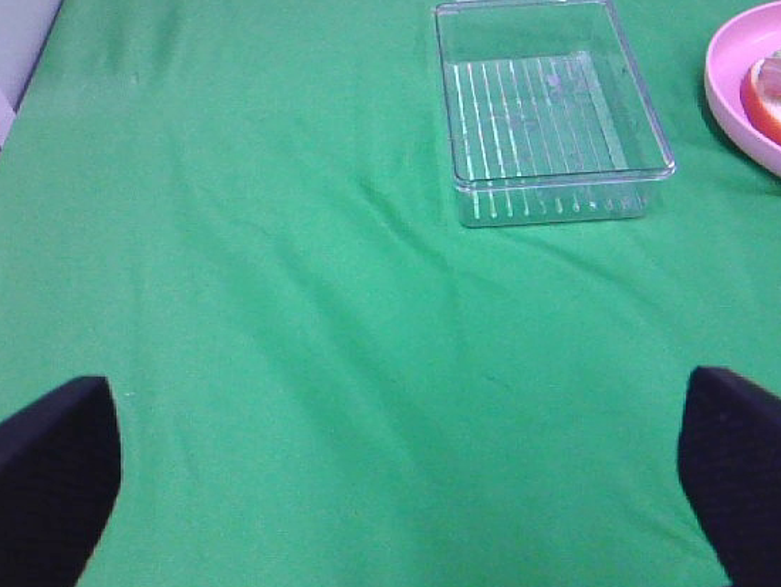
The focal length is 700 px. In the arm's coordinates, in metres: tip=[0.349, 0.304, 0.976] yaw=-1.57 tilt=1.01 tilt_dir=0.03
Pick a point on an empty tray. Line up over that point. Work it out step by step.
Empty tray: pixel (551, 105)
Where the gripper would land: below the image
Gap right in the image ≈ 0.108 m
Gap up in the image ≈ 0.349 m
Image right, in the arm's axes = (cos(yaw), sin(yaw)) = (cos(-1.57), sin(-1.57)) = (0.001, -1.000)
Image up, in the arm's axes = (-sin(yaw), cos(yaw)) = (1.000, 0.001)
Move = gap right × image right + gap up × image up = 0.108 × (0.001, -1.000) + 0.349 × (1.000, 0.001) = (0.349, -0.108) m
Target = tip + move = (0.349, 0.304) + (0.349, -0.108) = (0.698, 0.196) m
Distance to move = √(0.349² + (-0.108)²) = 0.365 m
Lined up before moving (within 0.02 m)? 0.365 ≥ 0.02, so no
